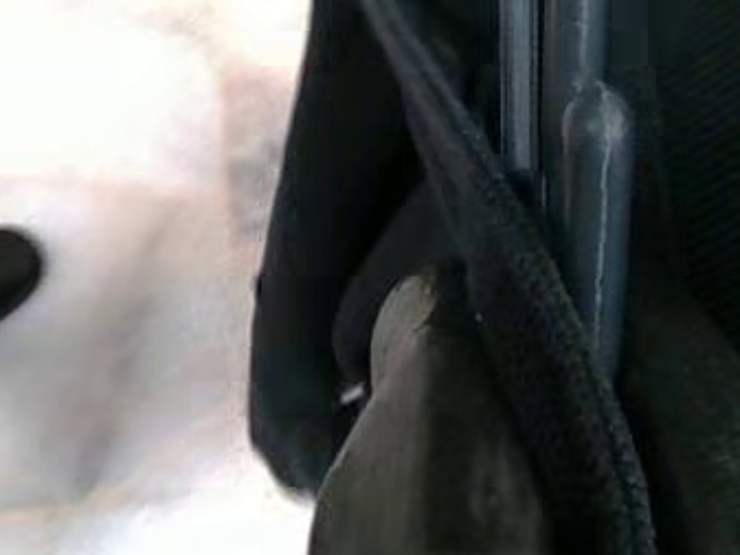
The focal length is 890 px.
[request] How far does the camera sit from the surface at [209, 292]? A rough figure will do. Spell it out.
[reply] seventy-two centimetres
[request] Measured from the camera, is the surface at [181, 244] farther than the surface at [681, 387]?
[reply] yes
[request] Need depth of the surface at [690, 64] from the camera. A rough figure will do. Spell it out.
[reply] nine centimetres
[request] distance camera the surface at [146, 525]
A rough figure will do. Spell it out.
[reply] sixty-seven centimetres
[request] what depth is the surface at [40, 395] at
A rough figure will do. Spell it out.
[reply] sixty-nine centimetres
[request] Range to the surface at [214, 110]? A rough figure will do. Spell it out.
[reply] seventy-six centimetres
